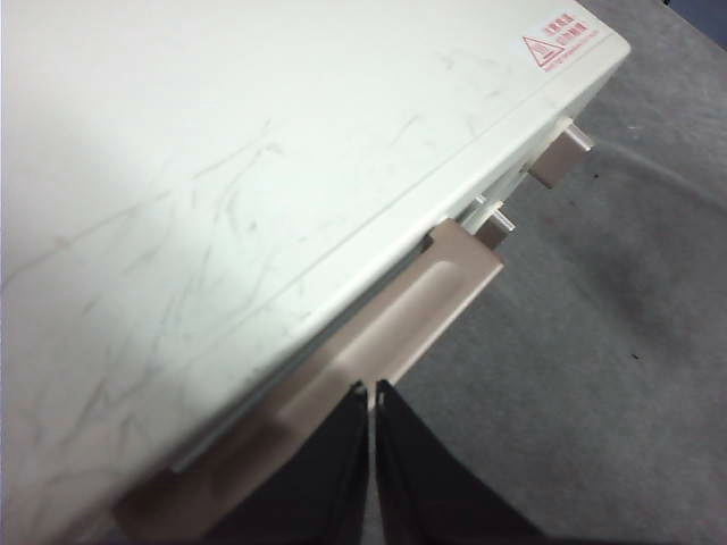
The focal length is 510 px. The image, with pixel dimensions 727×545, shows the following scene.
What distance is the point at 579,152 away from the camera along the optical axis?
0.269m

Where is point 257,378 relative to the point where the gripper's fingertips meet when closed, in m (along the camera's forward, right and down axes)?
(0.004, -0.029, -0.004)

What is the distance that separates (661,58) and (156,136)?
0.693 m

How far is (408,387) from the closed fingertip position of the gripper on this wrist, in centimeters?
24.0

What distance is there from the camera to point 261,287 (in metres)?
0.137

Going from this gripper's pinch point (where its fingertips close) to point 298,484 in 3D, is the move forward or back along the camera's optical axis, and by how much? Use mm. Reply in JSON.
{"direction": "back", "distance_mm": 45}

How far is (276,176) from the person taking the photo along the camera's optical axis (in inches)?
6.09

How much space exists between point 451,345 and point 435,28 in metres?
0.231

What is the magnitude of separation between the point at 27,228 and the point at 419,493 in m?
0.114

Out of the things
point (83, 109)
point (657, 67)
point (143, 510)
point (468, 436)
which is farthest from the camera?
point (657, 67)

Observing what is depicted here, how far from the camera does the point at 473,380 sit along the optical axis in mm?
371

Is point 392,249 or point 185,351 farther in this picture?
point 392,249

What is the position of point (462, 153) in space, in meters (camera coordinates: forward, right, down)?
(0.181, 0.032, -0.042)

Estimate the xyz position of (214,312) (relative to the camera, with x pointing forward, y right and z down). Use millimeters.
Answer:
(130, -40, 10)

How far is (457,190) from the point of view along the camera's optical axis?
17.2 centimetres

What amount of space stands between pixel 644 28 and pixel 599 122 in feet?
0.743

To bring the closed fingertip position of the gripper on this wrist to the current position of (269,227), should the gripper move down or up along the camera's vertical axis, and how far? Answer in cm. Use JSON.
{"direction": "up", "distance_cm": 4.3}

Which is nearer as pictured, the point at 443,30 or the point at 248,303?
the point at 248,303

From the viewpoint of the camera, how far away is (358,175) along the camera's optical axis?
163 mm

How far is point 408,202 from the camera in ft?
0.537

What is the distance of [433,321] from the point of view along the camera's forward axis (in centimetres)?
16.1

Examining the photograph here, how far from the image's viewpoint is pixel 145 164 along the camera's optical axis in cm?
14.5

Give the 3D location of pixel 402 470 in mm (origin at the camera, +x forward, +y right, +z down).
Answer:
(82, 5, 31)

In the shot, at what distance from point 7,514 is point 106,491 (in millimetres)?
18

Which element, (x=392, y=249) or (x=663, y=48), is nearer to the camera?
(x=392, y=249)

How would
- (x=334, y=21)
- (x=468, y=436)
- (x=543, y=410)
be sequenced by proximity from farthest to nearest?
(x=543, y=410), (x=468, y=436), (x=334, y=21)

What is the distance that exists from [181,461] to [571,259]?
39.9 cm
